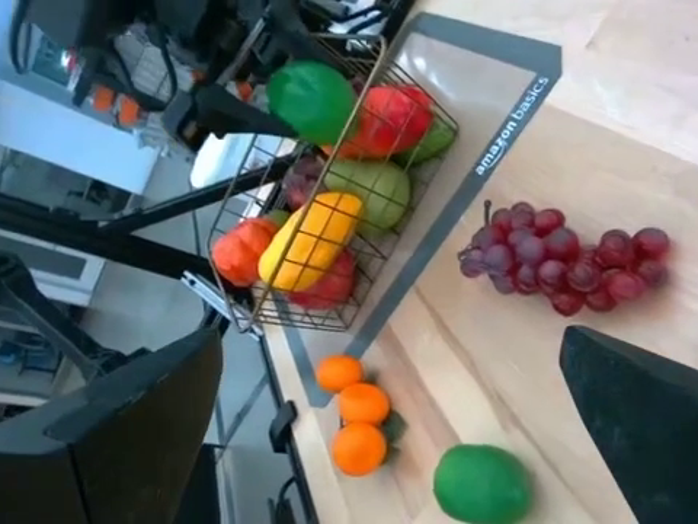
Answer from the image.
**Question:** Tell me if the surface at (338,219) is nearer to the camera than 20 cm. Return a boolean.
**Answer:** False

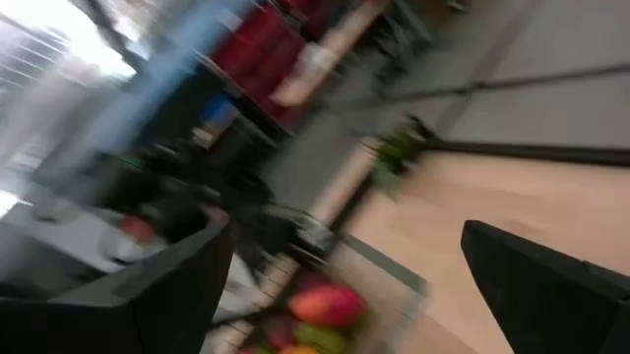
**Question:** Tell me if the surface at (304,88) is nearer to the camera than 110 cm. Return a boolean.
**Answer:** False

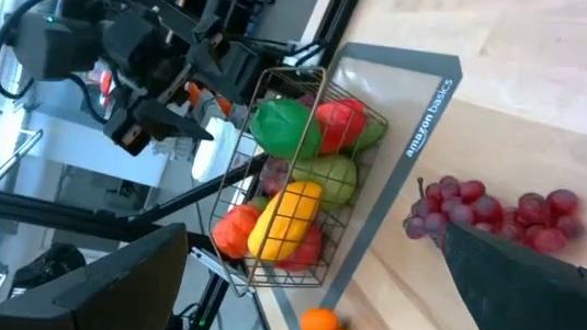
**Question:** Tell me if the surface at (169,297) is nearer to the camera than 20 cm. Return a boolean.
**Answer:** True

